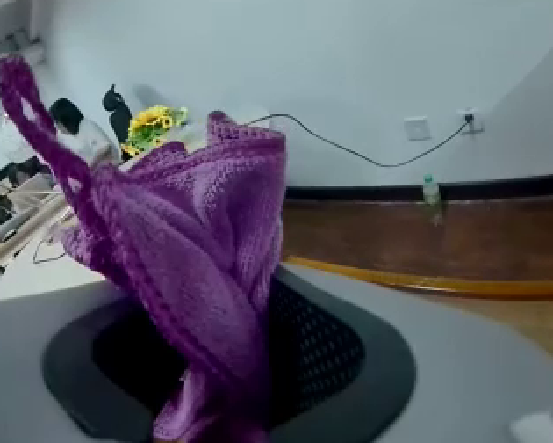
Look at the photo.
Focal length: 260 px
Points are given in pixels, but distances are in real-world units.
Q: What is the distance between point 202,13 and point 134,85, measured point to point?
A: 1150 millimetres
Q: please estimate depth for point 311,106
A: 1059 millimetres
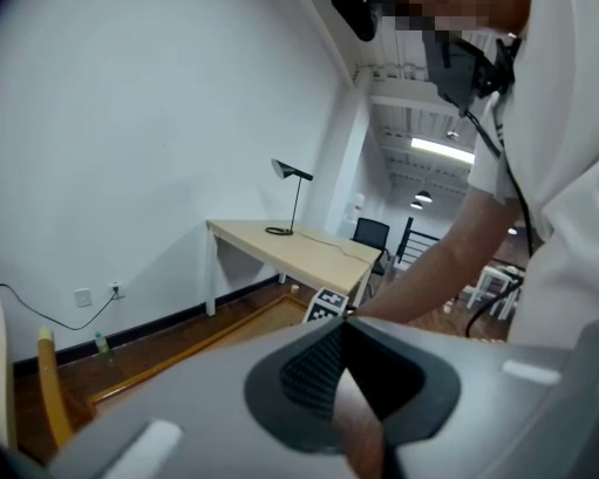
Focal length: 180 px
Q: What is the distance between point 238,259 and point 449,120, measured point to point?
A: 3474 millimetres
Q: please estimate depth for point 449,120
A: 1804 millimetres
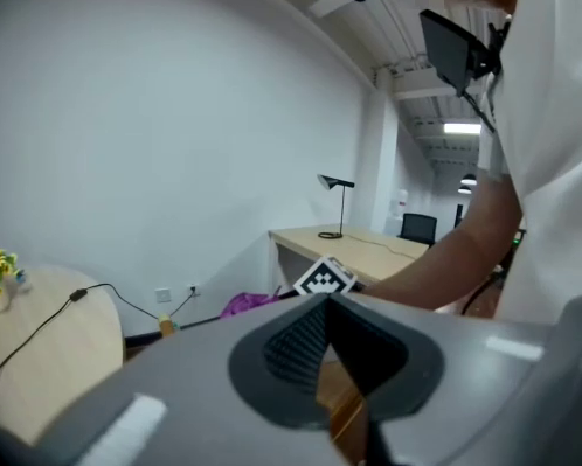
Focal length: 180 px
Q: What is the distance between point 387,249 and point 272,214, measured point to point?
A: 869 millimetres
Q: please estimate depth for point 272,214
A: 1338 millimetres
